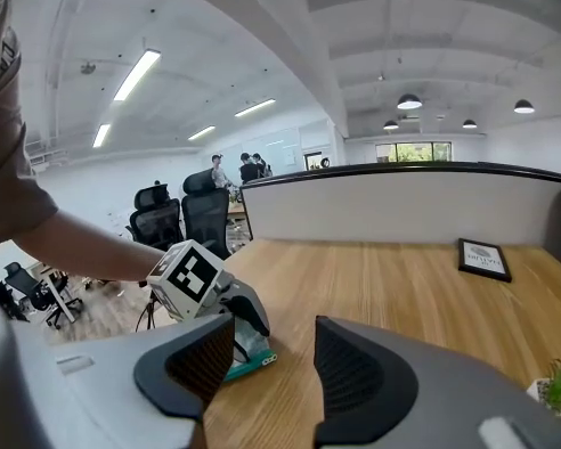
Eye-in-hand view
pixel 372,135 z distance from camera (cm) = 552.3
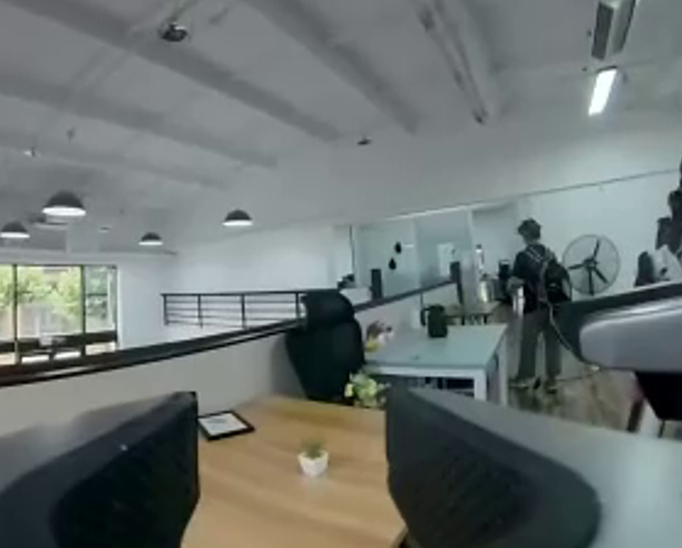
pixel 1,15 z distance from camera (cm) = 201.8
